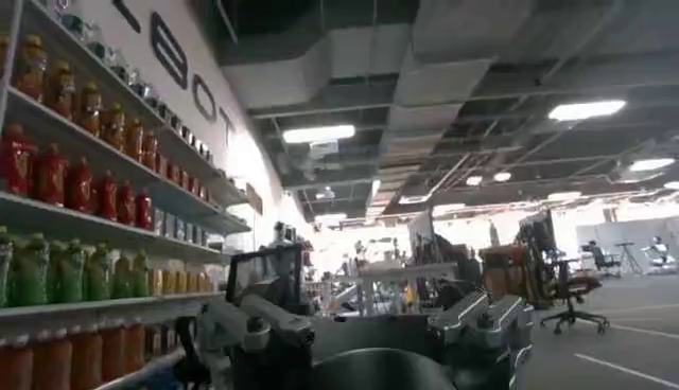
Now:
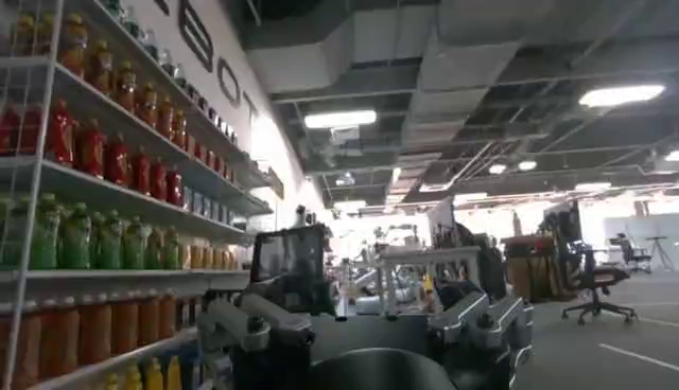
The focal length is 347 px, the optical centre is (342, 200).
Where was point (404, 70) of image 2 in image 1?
[381, 86]
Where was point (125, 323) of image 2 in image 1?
[88, 359]
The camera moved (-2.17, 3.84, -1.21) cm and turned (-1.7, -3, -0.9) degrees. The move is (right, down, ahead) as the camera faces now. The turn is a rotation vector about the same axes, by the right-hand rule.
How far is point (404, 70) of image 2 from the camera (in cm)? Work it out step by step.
Match in image 1: (381, 86)
Lens distortion: small
Without the rotation = (381, 86) rotated by (1.7, 3, 0.9) degrees = (402, 74)
Disparity in y = 74 − 70 = 4 px, too small to triangulate
Estimated depth ≈ 266.7 cm
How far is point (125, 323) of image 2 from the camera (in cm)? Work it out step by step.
Match in image 1: (88, 359)
Lens distortion: small
Without the rotation = (88, 359) rotated by (1.7, 3, 0.9) degrees = (116, 338)
Disparity in y = 338 − 323 = 15 px
Pixels from centre = 338 − 200 = 138 px
Depth = (focal length × move down − pixels from centre × move ahead) ÷ disparity = (347 × 3.84 − 138 × (-1.21)) ÷ 15 = (1332.48 − (-166.98)) ÷ 15 = 1499.46 ÷ 15 = 100.0 cm
